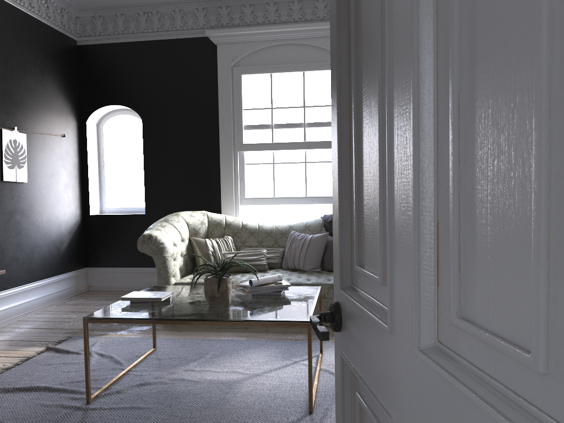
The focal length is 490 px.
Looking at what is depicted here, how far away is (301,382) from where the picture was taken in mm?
3401

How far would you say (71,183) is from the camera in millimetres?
6675

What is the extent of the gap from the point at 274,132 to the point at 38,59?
9.96 feet

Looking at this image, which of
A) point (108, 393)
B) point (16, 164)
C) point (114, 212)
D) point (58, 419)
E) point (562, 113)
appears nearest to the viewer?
point (562, 113)

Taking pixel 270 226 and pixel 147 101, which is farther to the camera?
pixel 147 101

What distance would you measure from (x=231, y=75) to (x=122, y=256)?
2951mm

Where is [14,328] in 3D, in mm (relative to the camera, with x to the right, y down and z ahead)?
(-2743, 1100, 5009)

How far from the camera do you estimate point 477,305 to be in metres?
0.62

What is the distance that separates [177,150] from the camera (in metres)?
6.73

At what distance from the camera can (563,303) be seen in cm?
46

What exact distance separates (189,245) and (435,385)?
5.15 metres

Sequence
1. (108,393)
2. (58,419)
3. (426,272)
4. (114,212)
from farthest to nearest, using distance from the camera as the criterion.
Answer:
1. (114,212)
2. (108,393)
3. (58,419)
4. (426,272)

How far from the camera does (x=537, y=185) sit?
1.58 feet

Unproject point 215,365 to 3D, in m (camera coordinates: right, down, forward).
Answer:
(-0.51, 1.12, 3.77)

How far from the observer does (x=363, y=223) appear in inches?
43.9

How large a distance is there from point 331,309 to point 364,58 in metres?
0.63

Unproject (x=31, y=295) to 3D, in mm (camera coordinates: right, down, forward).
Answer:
(-2963, 877, 5767)

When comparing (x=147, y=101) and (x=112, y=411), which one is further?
(x=147, y=101)

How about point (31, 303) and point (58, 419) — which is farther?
point (31, 303)

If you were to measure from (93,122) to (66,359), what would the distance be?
4.11 m

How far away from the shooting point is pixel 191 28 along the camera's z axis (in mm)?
6574

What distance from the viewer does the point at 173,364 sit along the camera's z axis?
3.81 metres

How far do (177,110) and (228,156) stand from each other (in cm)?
100
